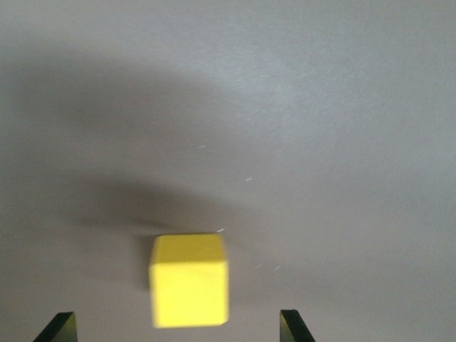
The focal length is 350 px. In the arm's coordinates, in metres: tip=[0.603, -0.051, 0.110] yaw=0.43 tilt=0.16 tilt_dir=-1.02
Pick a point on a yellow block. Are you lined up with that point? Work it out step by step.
Yellow block: pixel (188, 265)
Where the gripper would land: (183, 227)
Error right in the image ≈ 0.004 m
Error up in the image ≈ -0.008 m
Image right, in the arm's axes = (cos(yaw), sin(yaw)) = (cos(0.43), sin(0.43)) = (0.909, 0.417)
Image up, in the arm's axes = (-sin(yaw), cos(yaw)) = (-0.417, 0.909)
Move = error right × image right + error up × image up = 0.004 × (0.909, 0.417) + (-0.008) × (-0.417, 0.909) = (0.007, -0.006) m
New position = tip + move = (0.603, -0.051) + (0.007, -0.006) = (0.610, -0.057) m
Distance to move = √(0.007² + (-0.006)²) = 0.009 m
Lined up (within 0.02 m)? 0.009 < 0.02, so yes
